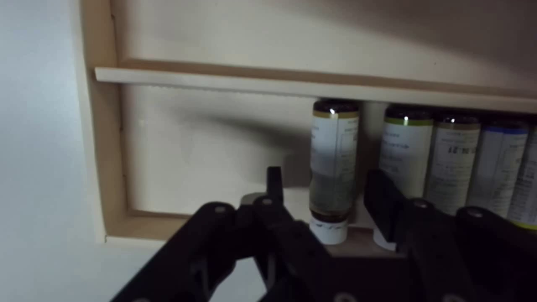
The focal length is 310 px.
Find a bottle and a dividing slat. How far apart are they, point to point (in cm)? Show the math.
Bottle: pixel (335, 154), depth ≈ 16.2 cm
Dividing slat: pixel (251, 86), depth ≈ 16.2 cm
Difference across the image ≈ 5.7 cm
Depth difference = 16.2 − 16.2 = 0.0 cm
Total distance = √(difference across the image² + depth difference²) = √(5.7² + 0.0²) = 5.7 cm
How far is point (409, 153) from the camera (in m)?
0.160
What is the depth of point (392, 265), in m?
0.092
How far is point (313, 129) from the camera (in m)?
0.166
